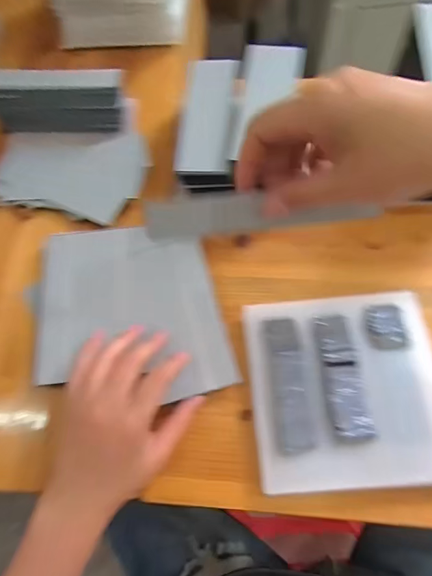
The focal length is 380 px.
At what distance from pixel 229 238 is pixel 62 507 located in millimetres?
276

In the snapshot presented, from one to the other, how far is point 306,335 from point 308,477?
11.7cm

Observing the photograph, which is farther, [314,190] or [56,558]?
[56,558]

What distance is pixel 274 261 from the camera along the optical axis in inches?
15.52

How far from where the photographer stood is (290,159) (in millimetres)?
252

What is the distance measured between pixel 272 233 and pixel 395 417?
0.680ft

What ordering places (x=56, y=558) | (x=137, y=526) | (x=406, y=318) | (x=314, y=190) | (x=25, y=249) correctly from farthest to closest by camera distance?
(x=137, y=526) > (x=25, y=249) > (x=406, y=318) > (x=56, y=558) > (x=314, y=190)

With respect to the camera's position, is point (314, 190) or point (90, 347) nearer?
point (314, 190)

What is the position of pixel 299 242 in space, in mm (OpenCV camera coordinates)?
(89, -48, 402)

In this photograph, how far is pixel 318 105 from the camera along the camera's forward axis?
0.629 ft

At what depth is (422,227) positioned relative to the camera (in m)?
0.378

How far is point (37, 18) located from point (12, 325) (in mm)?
458

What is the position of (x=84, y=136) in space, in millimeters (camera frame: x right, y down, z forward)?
(-158, -182, 451)

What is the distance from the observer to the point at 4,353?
1.187 feet

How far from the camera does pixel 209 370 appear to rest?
337mm

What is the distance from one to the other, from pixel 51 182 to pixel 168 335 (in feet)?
0.774

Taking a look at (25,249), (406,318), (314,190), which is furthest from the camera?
(25,249)

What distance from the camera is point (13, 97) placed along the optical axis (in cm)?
42.9

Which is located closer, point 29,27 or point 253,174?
point 253,174

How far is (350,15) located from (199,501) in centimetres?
107.0

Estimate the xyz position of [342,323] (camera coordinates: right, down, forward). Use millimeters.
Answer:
(116, 32, 345)

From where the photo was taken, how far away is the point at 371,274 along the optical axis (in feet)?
1.273

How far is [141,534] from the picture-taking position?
51.5 centimetres
